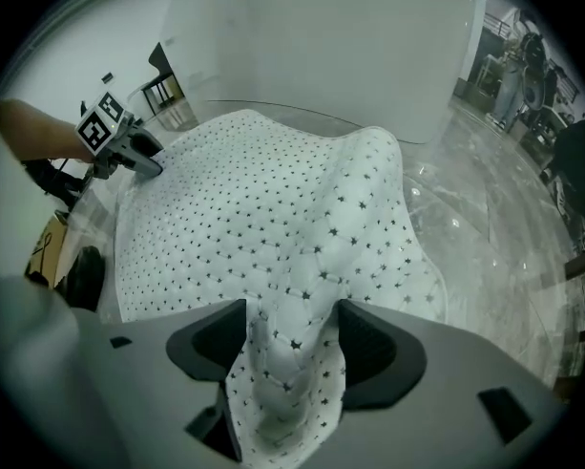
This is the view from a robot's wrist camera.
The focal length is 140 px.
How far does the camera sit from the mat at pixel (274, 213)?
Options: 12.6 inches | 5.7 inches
5.7 inches
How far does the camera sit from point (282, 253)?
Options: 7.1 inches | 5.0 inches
5.0 inches
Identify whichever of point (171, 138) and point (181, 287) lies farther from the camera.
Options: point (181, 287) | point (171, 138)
point (171, 138)
